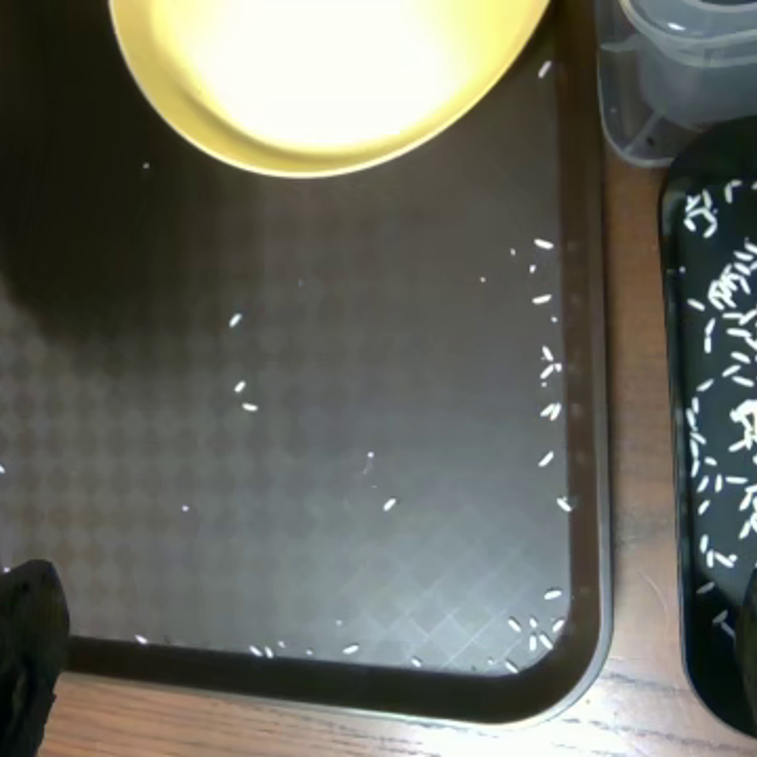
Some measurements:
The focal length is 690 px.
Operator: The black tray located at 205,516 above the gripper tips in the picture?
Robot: Yes.
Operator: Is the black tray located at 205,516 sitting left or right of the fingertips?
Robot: Left.
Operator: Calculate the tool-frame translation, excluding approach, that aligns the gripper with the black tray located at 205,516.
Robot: Left by 8.3 cm / down by 10.8 cm.
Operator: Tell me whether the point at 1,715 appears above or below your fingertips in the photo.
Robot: Below.
